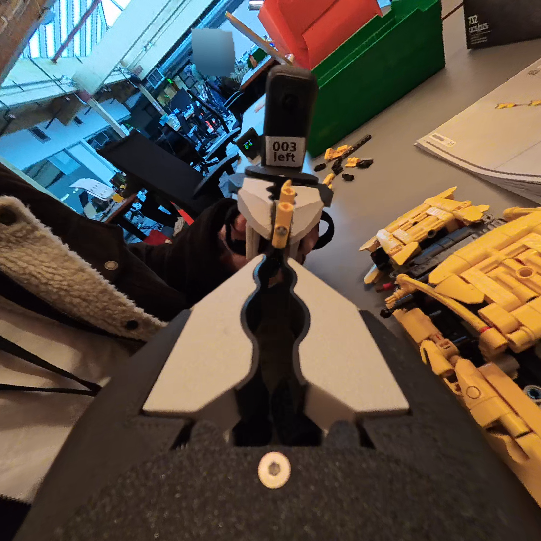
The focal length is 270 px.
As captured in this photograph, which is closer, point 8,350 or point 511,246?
point 511,246

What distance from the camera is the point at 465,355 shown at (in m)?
0.15

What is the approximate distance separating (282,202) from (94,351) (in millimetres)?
289

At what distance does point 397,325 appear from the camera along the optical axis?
0.726 ft

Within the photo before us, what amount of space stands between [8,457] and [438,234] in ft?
1.29

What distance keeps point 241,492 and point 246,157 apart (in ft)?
3.34

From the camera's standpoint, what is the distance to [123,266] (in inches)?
13.65

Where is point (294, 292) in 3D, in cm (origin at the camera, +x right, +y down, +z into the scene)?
(1.0, 0.9, 10.3)

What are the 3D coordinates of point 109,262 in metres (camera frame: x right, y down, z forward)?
(-0.191, -0.008, 0.325)

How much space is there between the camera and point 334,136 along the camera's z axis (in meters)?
0.54

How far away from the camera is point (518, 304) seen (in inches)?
4.74

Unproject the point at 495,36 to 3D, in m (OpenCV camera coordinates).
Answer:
(0.334, -0.345, 0.405)

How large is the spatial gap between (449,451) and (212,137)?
541.1 centimetres

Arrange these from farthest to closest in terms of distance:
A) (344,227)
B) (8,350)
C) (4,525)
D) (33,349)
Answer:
(344,227)
(33,349)
(8,350)
(4,525)

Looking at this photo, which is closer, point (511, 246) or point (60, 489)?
point (60, 489)

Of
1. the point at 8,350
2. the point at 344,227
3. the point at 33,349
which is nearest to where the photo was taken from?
the point at 8,350

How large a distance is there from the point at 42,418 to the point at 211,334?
10.80 inches

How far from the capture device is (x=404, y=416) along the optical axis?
60 millimetres

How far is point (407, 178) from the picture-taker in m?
0.34

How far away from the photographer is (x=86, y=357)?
0.965 ft

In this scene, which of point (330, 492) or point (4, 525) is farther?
point (4, 525)

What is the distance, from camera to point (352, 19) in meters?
0.87

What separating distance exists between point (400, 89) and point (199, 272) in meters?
0.48
